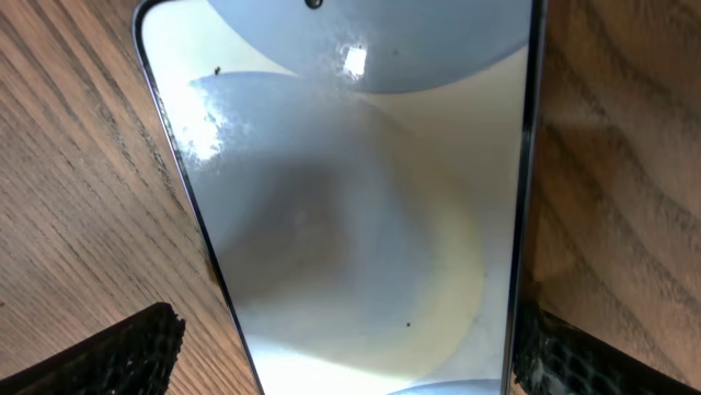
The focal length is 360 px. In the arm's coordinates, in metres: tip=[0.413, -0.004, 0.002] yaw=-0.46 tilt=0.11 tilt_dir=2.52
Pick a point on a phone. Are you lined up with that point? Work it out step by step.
Phone: pixel (346, 105)
Spot straight below the gripper: (350, 311)
Error right in the image ≈ -0.001 m
Error up in the image ≈ 0.056 m
Image right, in the arm's axes = (cos(yaw), sin(yaw)) = (cos(-0.46), sin(-0.46)) = (0.896, -0.444)
Image up, in the arm's axes = (-sin(yaw), cos(yaw)) = (0.444, 0.896)
Move = error right × image right + error up × image up = -0.001 × (0.896, -0.444) + 0.056 × (0.444, 0.896) = (0.024, 0.051) m
Goal = tip + move = (0.413, -0.004) + (0.024, 0.051) = (0.437, 0.047) m
Length of the move = √(0.024² + 0.051²) = 0.056 m
Lined up (within 0.02 m)? 0.056 ≥ 0.02, so no
